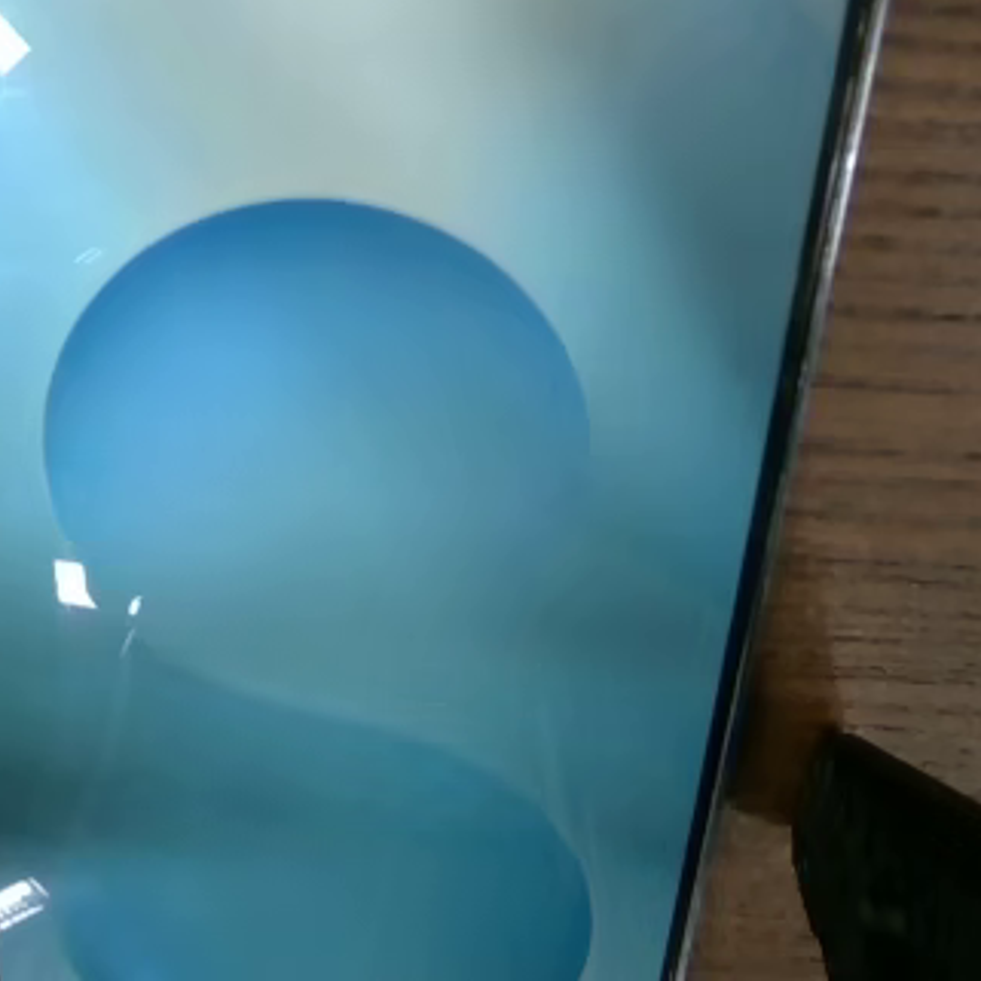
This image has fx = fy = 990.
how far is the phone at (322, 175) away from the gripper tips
The fingertips are 2.3 inches from the phone at (322, 175).

